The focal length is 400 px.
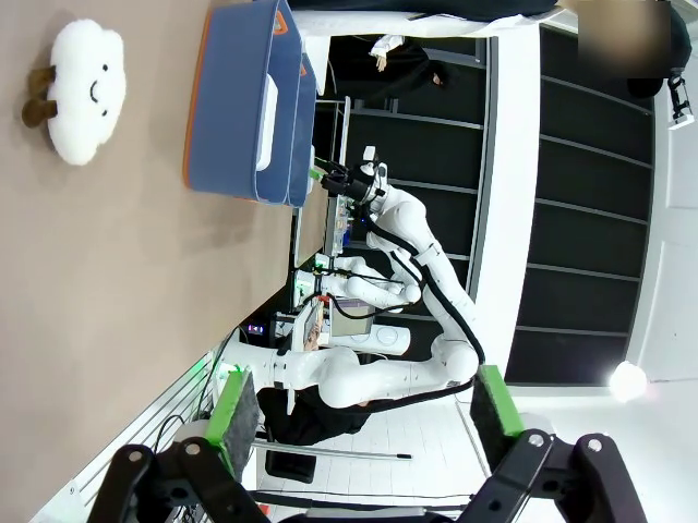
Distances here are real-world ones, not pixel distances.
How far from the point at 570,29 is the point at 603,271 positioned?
2943 mm

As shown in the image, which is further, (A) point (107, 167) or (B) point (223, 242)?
(B) point (223, 242)

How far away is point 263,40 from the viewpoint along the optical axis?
0.41m

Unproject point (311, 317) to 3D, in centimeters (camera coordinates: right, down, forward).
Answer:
(-22.6, 30.6, 239.0)

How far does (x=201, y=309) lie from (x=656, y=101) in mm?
5559

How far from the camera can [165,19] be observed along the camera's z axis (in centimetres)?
32.5

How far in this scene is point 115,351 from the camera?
321mm

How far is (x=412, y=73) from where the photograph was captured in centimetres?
253.2

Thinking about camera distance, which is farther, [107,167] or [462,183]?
[462,183]

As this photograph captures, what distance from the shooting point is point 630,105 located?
12.039ft

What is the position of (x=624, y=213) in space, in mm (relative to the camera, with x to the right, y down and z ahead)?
(3275, -646, 3874)

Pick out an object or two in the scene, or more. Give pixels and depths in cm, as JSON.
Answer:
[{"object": "basket", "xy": [235, 109], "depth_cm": 42.4}]

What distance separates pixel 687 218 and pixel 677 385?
1.79m

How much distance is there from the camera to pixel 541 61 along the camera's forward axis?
373.8cm

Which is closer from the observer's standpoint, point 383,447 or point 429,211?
point 383,447

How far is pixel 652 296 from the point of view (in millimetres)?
3688

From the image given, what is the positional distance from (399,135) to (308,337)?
271.8 centimetres

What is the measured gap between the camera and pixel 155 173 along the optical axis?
376 millimetres
